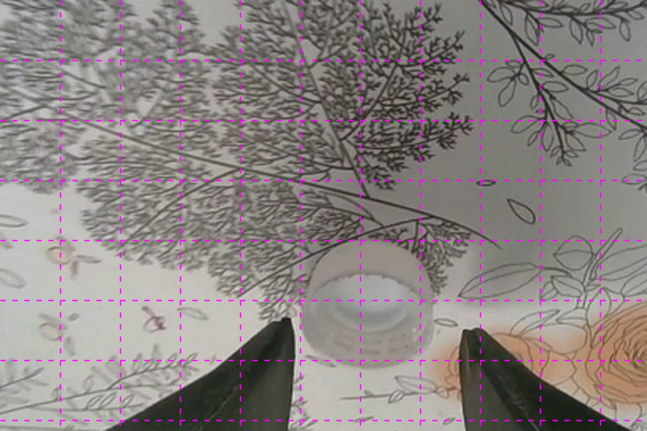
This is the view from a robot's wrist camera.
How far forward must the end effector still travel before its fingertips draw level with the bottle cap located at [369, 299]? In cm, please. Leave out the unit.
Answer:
1.0
